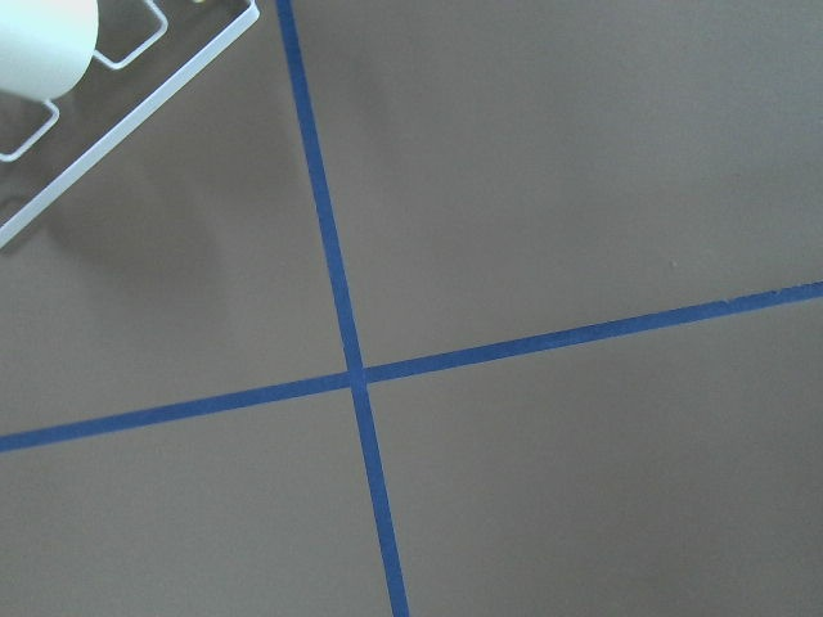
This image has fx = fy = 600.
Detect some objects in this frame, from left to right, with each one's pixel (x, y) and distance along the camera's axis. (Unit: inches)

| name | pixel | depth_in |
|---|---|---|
| white wire rack | [10, 162] | 14.4 |
| white cup | [46, 46] | 10.7 |

